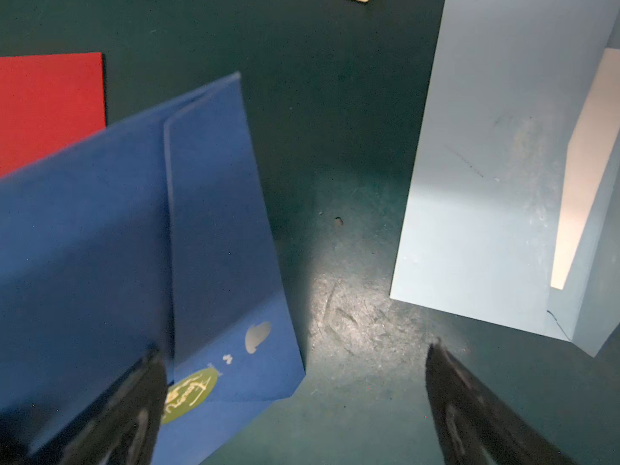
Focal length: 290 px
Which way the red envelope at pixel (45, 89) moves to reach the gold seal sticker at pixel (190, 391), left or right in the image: right.
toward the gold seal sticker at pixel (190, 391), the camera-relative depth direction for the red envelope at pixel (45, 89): closer
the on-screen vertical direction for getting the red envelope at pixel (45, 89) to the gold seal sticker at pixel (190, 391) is down
